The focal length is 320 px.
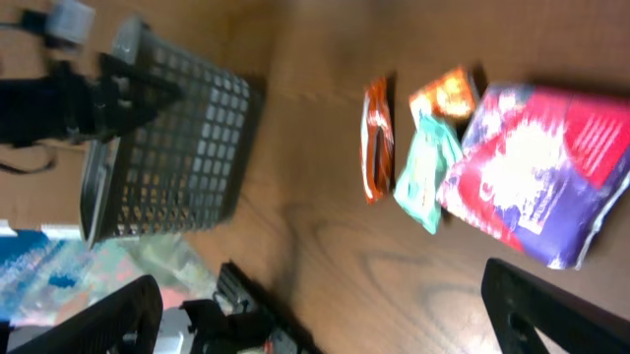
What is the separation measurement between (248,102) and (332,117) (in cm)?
23.4

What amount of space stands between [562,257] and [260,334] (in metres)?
0.442

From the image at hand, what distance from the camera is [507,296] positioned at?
0.081 meters

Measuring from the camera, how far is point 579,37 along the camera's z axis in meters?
0.298

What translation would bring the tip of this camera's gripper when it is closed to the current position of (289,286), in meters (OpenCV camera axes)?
(-0.039, 0.160, 0.466)

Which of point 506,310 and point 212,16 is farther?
point 212,16

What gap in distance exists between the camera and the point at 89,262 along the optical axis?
2.910 ft

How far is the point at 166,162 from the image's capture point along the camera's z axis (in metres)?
0.594

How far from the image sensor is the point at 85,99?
28.0cm

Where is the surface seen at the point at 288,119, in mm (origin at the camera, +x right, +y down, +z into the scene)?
(-46, -112, 636)

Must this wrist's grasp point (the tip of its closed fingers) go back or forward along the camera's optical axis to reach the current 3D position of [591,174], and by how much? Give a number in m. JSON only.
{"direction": "forward", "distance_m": 0.138}

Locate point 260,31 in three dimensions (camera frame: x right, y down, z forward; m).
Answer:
(-0.127, -0.352, 0.780)

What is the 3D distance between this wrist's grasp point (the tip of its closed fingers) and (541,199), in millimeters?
239

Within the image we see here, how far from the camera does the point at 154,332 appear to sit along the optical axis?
0.091 meters

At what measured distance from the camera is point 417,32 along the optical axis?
1.425 feet

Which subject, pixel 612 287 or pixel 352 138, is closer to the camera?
pixel 612 287

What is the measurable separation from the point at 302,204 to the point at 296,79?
25.2 centimetres

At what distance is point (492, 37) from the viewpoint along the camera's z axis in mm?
358

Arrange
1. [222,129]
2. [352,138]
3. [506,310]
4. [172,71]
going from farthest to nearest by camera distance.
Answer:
[222,129] > [172,71] > [352,138] > [506,310]

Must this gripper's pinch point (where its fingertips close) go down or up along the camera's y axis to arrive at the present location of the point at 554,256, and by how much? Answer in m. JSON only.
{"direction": "down", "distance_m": 0.027}

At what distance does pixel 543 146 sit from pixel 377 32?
320 millimetres

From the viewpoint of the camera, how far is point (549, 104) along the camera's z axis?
26.0cm

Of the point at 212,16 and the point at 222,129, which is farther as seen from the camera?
the point at 212,16

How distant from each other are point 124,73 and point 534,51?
40.2 centimetres

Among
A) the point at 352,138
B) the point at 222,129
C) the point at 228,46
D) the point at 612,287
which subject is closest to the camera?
the point at 612,287

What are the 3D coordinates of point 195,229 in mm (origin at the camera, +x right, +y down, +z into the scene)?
(-249, 115, 682)

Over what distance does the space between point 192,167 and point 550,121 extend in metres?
0.575
